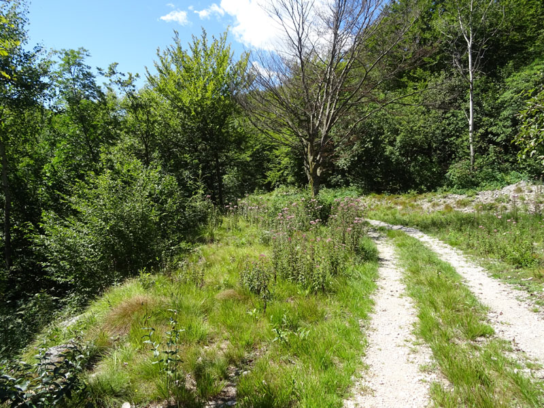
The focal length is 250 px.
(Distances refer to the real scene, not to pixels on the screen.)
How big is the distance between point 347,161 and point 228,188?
31.2ft

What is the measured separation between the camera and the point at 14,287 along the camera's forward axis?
834 cm

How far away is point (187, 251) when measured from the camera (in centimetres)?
730

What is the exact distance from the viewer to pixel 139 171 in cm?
820

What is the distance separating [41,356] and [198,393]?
1414 mm

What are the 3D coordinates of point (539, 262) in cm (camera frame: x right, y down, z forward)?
(581, 128, 536)

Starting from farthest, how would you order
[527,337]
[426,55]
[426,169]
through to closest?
1. [426,169]
2. [426,55]
3. [527,337]

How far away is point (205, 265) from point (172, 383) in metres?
3.59

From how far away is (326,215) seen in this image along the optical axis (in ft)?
33.7

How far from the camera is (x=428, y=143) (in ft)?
57.8

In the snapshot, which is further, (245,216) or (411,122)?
(411,122)

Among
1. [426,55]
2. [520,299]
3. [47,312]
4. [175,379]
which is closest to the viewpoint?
[175,379]

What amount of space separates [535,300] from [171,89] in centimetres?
1454

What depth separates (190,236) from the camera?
8898 mm

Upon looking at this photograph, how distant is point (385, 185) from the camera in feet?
59.8

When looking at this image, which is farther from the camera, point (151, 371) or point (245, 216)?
point (245, 216)

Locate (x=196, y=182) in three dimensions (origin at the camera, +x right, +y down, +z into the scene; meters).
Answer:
(-4.18, -1.18, 13.59)

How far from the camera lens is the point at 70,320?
166 inches

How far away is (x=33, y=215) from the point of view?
36.0 ft

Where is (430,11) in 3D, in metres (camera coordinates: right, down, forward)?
(14.61, -17.82, 22.78)

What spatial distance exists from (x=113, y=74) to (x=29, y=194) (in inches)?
277

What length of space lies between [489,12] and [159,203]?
2399cm

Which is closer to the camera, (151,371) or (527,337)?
(151,371)
